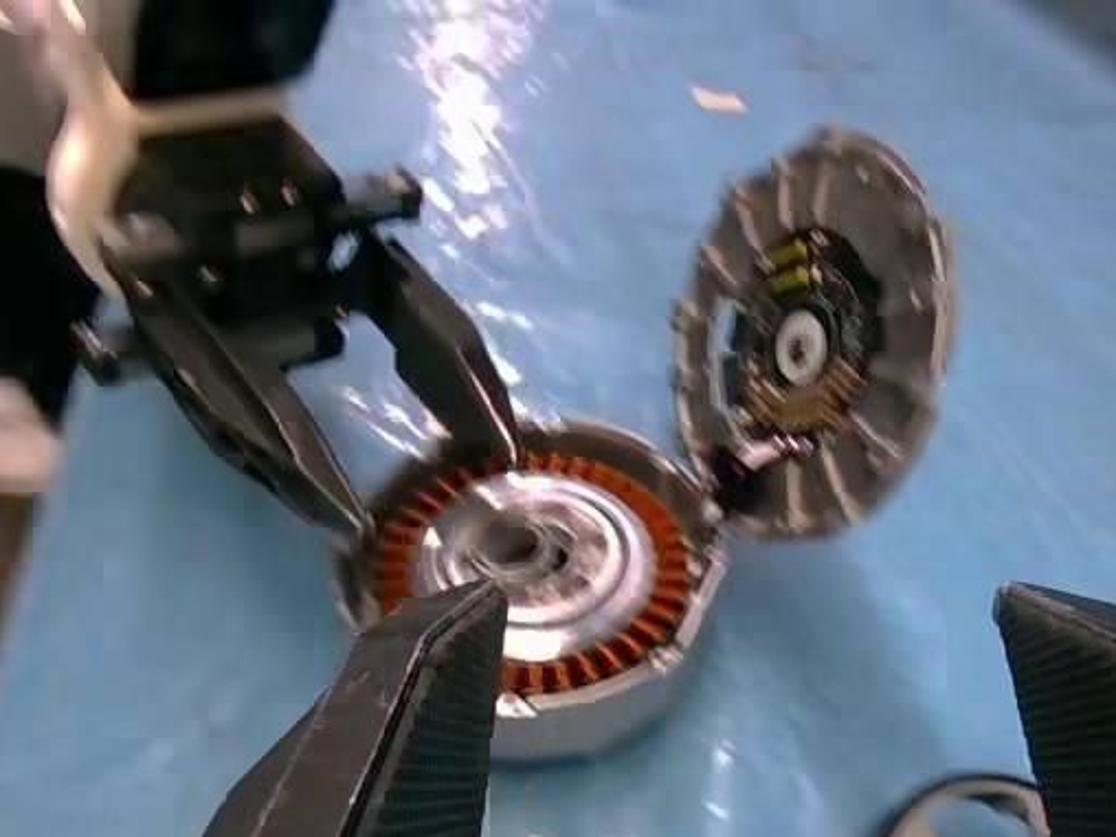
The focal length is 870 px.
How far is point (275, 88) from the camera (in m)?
0.201
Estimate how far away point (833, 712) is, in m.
0.226
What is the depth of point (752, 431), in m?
0.213
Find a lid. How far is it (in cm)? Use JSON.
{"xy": [813, 317], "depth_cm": 19.8}
